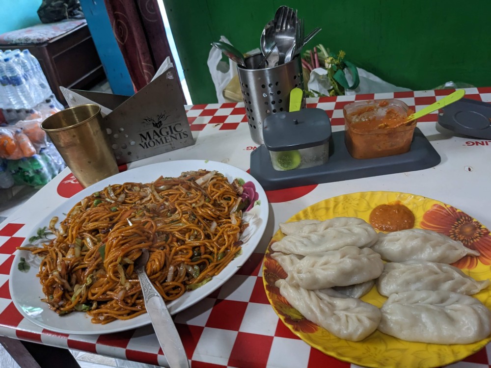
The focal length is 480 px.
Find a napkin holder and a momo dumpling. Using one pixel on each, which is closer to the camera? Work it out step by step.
Napkin holder: at (142, 117), depth ≈ 69.2 cm
Momo dumpling: at (425, 278), depth ≈ 43.1 cm
Comparison: 43.1 < 69.2
Answer: momo dumpling
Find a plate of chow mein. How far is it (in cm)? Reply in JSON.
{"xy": [119, 232], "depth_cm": 51.4}
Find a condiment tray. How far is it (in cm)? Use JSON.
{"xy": [343, 164], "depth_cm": 60.0}
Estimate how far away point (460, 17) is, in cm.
102.9
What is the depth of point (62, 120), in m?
0.674
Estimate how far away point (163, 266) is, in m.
0.491
